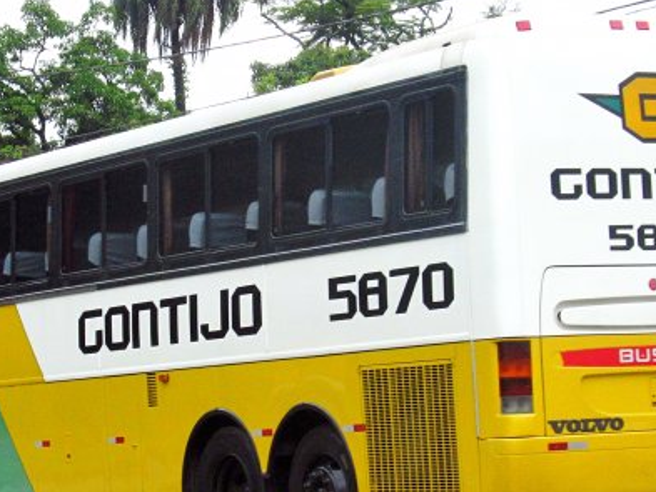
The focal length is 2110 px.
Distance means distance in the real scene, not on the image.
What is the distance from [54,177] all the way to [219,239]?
9.68ft

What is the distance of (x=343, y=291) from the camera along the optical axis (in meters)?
14.8

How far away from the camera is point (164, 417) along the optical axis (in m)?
17.0

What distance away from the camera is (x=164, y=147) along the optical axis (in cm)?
1710

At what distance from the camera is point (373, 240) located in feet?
47.6

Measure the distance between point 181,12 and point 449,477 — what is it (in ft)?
159

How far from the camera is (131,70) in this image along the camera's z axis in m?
55.0

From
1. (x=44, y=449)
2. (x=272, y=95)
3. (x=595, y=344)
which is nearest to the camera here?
(x=595, y=344)

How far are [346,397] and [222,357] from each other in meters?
1.73

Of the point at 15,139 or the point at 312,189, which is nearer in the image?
the point at 312,189

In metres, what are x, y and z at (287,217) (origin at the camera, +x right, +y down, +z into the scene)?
(-0.29, -0.21, 15.45)

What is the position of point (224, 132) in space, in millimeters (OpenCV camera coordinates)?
(-803, -880, 16346)

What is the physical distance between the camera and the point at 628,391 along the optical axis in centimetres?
1363

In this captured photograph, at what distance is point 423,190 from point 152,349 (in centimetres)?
385

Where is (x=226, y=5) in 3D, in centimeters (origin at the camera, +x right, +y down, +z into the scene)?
(-302, -713, 6251)

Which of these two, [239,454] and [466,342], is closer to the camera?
[466,342]

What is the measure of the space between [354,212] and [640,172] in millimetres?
2068

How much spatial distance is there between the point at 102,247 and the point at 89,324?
2.28 feet

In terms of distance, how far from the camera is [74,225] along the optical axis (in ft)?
59.8

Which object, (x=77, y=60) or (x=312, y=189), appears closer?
(x=312, y=189)

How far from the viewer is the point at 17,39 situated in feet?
172

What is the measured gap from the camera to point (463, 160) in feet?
45.1

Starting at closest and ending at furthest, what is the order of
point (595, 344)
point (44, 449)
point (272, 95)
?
point (595, 344), point (272, 95), point (44, 449)
